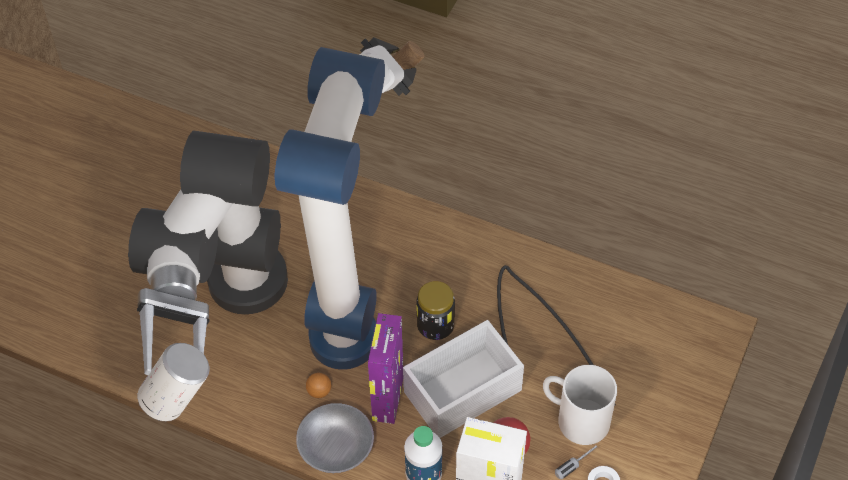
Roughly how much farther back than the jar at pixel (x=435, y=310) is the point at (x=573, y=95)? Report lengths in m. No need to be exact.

1.4 m

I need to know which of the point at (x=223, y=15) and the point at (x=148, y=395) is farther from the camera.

the point at (x=223, y=15)

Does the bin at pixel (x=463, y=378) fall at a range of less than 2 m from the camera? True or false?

false

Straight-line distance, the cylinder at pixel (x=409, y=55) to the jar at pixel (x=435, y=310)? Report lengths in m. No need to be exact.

0.4 m

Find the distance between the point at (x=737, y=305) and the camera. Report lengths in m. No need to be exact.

3.5 m

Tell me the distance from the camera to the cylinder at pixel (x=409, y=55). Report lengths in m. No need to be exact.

2.5 m

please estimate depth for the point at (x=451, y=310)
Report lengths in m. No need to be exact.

2.5 m

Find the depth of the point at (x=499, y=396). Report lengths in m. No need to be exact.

2.4 m

